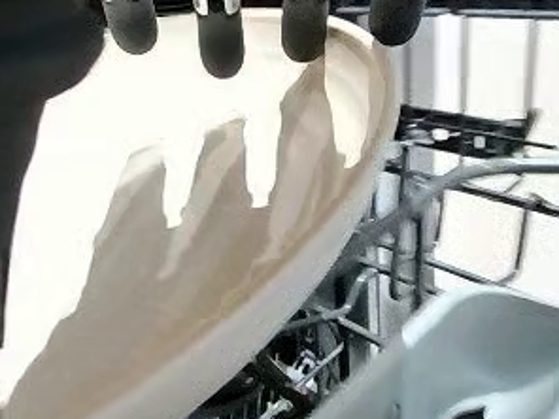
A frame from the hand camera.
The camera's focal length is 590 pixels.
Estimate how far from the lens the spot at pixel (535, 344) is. Its depth is about 0.191 meters.
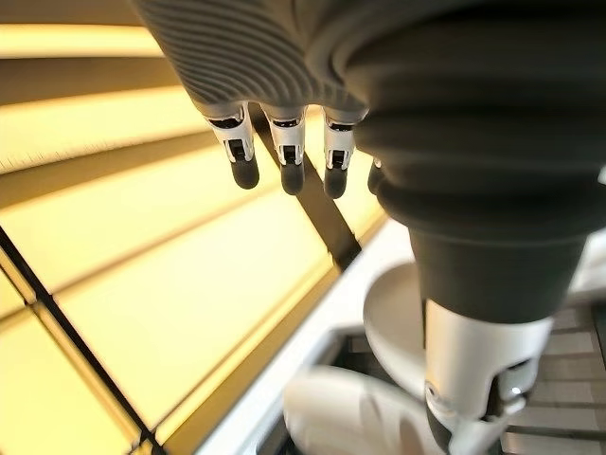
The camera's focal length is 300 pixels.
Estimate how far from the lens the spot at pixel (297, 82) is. Its depth is about 0.074 meters.
